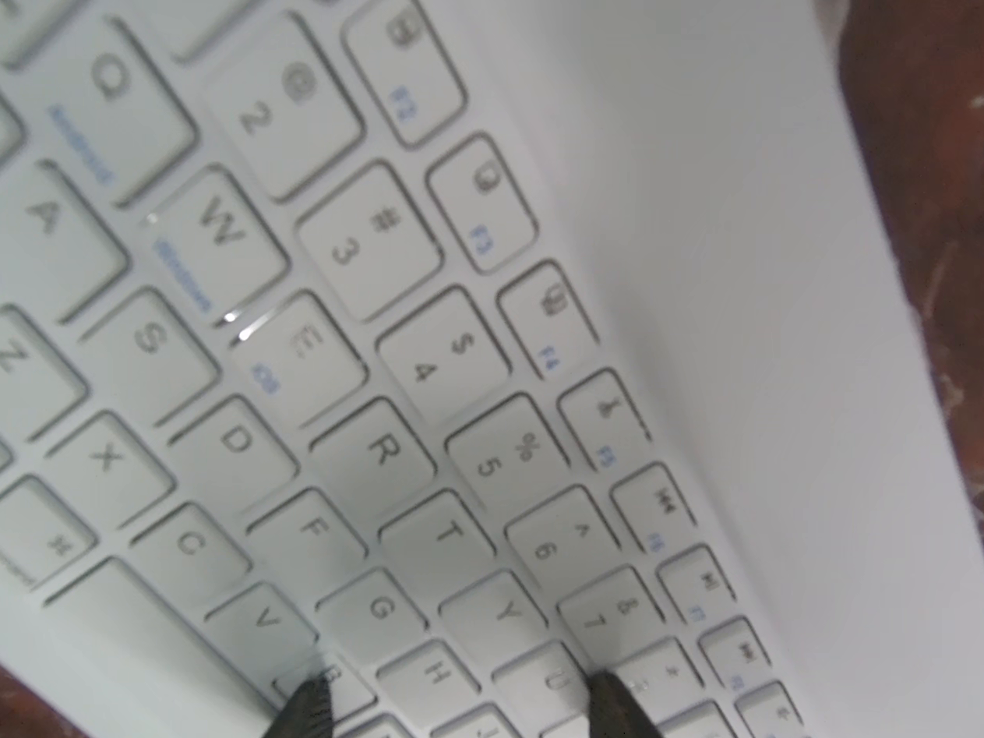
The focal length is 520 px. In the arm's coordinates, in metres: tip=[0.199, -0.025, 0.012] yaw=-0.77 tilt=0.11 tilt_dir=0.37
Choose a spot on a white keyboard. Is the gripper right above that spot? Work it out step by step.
White keyboard: at (147, 267)
Spot straight below the gripper: (454, 696)
Error right in the image: about -0.040 m
Error up in the image: about 0.073 m
Image right, in the arm's axes = (cos(yaw), sin(yaw)) = (cos(-0.77), sin(-0.77)) = (0.718, -0.696)
Image up, in the arm's axes = (-sin(yaw), cos(yaw)) = (0.696, 0.718)
Move = error right * image right + error up * image up = -0.040 * (0.718, -0.696) + 0.073 * (0.696, 0.718) = (0.022, 0.080) m
Goal = tip + move = (0.199, -0.025) + (0.022, 0.080) = (0.221, 0.055) m
Distance to move = sqrt(0.022^2 + 0.080^2) = 0.083 m
Lined up (within 0.02 m)? 0.083 >= 0.02, so no
